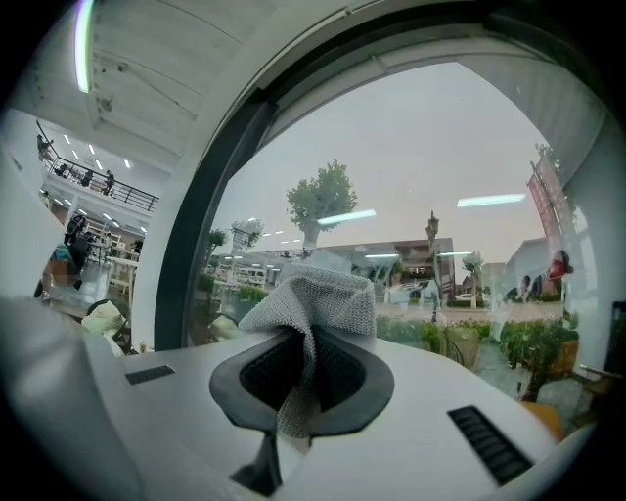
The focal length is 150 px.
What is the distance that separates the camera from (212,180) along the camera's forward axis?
0.57m

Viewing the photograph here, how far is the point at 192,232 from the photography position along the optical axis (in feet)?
1.68

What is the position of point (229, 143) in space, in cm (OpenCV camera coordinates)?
(-44.4, -57.9, 62.7)

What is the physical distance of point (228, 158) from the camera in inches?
24.85

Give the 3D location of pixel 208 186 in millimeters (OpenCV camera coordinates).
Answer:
(-471, -296, 562)

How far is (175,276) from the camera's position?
45.3cm

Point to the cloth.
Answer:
(318, 298)

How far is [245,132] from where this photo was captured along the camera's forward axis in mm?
702

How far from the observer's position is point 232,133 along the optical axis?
63.5cm

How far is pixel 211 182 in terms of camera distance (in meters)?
0.57

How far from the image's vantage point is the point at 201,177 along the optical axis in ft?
1.74
